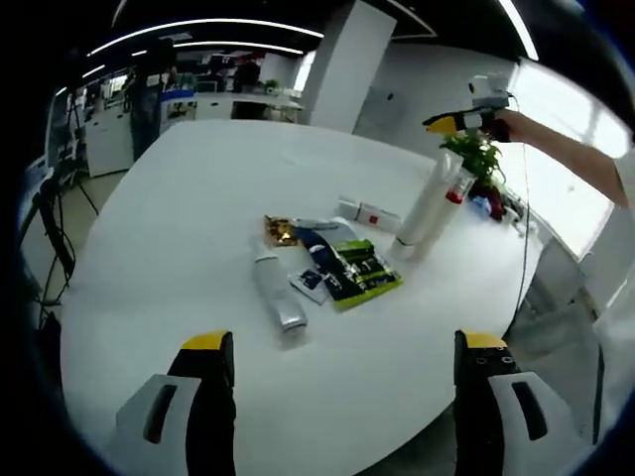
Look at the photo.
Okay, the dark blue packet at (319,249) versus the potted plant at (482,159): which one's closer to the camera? dark blue packet
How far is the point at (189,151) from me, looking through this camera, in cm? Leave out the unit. 41.9
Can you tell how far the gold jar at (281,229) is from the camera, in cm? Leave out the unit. 29.5
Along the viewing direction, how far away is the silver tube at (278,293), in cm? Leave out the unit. 19.0
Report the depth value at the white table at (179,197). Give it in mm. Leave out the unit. 278
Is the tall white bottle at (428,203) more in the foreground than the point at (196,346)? no
